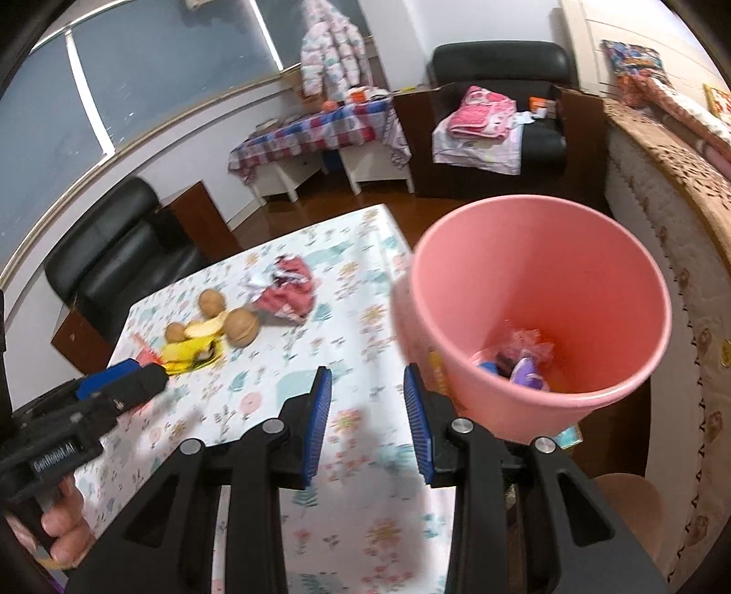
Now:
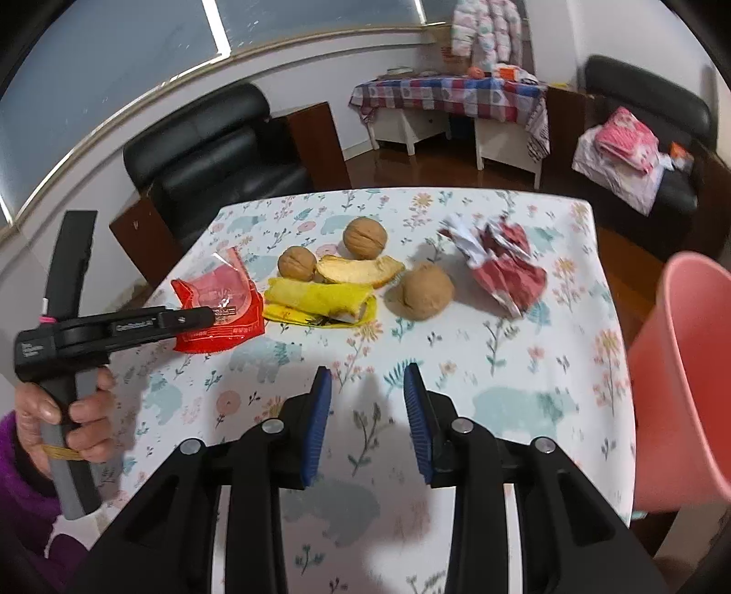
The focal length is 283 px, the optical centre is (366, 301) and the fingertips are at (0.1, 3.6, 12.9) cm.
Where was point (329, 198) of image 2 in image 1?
[195, 279]
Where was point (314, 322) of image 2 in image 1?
[190, 367]
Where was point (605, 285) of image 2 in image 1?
[379, 270]
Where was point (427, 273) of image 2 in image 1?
[233, 315]
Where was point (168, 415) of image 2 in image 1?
[126, 459]
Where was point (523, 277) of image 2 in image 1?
[291, 294]
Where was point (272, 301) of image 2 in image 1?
[165, 362]
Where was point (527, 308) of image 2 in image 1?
[305, 313]
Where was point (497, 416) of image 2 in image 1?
[290, 392]
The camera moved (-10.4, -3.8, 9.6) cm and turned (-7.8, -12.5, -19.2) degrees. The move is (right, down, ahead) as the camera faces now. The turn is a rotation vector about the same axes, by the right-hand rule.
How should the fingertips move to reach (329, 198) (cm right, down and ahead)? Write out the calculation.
Same point in image 1: (195, 279)
Lens distortion: too large to triangulate
Estimated depth ≈ 33.6 cm
Right of the camera ≈ -4.7 cm
Down from the camera ≈ -12.9 cm
Offset = (right, down, depth) - fingertips = (-4.7, -12.9, 33.6) - (0.1, 3.6, 12.9) = (-4.8, -16.5, 20.7) cm
Between the fingers? no
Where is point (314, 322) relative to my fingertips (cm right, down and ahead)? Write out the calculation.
Same point in image 1: (190, 367)
Lens distortion: too large to triangulate
Estimated depth ≈ 21.5 cm
Right of the camera = (x - centre x) * depth / focal length = (314 - 366) * 21.5 / 283 = -4.0 cm
Down from the camera = (y - centre y) * depth / focal length = (322 - 301) * 21.5 / 283 = 1.6 cm
Offset = (right, down, depth) - fingertips = (-4.0, 1.6, 21.5) - (0.1, 3.6, 12.9) = (-4.1, -2.0, 8.6) cm
Between the fingers? no
